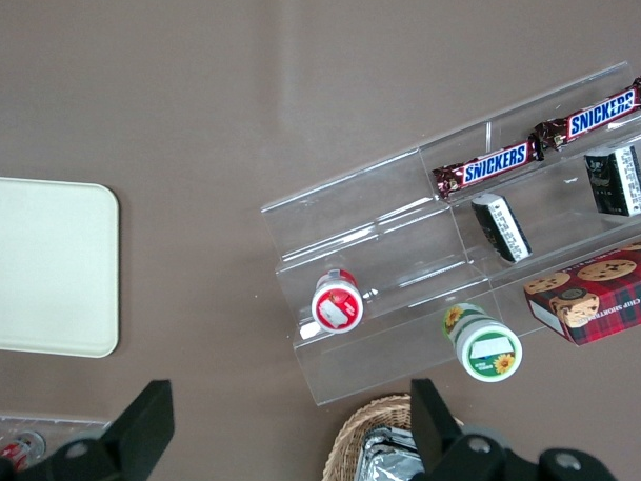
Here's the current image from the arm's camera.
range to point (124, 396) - 63.6 cm
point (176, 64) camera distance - 56.3 cm
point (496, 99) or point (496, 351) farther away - point (496, 99)
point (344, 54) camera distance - 55.0 cm
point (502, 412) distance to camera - 60.9 cm
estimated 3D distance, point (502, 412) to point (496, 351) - 33.3 cm
